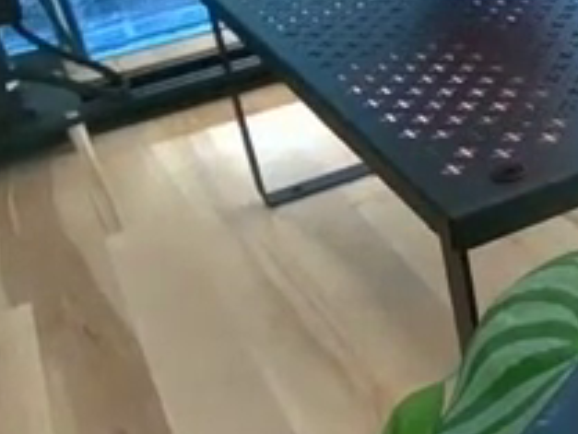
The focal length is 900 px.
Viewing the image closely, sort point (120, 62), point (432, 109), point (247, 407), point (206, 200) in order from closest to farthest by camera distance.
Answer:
point (432, 109) < point (247, 407) < point (206, 200) < point (120, 62)

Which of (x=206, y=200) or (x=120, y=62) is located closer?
(x=206, y=200)

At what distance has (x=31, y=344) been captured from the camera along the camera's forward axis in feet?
1.62

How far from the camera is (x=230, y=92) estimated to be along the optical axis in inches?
29.58

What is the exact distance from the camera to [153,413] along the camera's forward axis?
41.8 centimetres

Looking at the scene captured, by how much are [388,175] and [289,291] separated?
210 mm

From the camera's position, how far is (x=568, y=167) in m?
0.24

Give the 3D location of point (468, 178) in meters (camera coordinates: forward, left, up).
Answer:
(0.248, -0.050, 0.011)

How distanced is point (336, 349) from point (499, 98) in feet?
0.56

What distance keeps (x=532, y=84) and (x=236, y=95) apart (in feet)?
1.37

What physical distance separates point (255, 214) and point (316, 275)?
9.0 cm

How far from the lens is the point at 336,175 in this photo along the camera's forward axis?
580 mm

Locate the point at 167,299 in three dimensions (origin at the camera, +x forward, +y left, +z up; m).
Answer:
(0.499, 0.059, -0.043)

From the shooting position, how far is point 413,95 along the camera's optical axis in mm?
309

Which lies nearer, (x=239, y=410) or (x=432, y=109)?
(x=432, y=109)

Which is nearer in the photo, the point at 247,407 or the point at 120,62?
the point at 247,407

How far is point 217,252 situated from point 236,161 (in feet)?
0.40

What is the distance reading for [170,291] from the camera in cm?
50.6

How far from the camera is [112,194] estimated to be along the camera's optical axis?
0.63 m

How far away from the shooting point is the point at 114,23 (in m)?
3.63

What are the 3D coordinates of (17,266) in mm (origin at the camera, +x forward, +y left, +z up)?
(573, 148, -29)

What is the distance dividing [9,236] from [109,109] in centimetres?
16.4

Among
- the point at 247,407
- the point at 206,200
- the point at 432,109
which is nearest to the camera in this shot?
the point at 432,109
